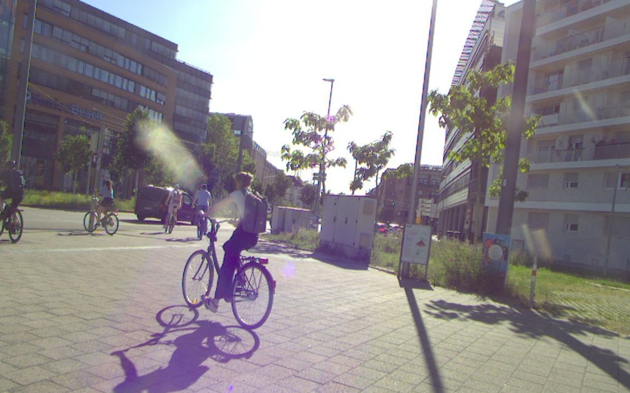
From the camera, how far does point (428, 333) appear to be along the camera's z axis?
682 centimetres

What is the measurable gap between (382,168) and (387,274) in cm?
1996

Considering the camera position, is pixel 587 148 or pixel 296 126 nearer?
pixel 296 126

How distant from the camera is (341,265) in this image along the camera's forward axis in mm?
14713

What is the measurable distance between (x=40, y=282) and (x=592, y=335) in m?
7.90

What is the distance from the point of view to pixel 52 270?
851cm

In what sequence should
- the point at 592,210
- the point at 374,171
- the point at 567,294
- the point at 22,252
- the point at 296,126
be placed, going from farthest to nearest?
the point at 592,210
the point at 374,171
the point at 296,126
the point at 567,294
the point at 22,252

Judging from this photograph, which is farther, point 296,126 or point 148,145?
point 148,145

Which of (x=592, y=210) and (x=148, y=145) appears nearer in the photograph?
(x=148, y=145)

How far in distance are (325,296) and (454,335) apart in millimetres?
2483

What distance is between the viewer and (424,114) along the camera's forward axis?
13.1 metres

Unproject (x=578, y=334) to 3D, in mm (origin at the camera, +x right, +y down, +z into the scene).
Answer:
(3769, 1913, 7925)

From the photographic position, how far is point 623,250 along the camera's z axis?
37.9 m

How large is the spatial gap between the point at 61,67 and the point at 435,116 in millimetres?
71361

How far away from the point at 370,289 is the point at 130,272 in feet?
14.2

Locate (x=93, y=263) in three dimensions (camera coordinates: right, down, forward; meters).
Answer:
(-4.04, 1.18, 9.78)

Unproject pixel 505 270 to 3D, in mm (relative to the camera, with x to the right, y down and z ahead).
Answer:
(4078, 1521, 11845)

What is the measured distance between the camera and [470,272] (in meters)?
12.2

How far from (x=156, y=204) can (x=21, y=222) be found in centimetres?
1500

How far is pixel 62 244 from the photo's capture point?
12612 millimetres

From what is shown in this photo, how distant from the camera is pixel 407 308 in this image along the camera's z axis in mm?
8665

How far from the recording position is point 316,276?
37.9 feet

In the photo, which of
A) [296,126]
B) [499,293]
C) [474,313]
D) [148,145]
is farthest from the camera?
[148,145]
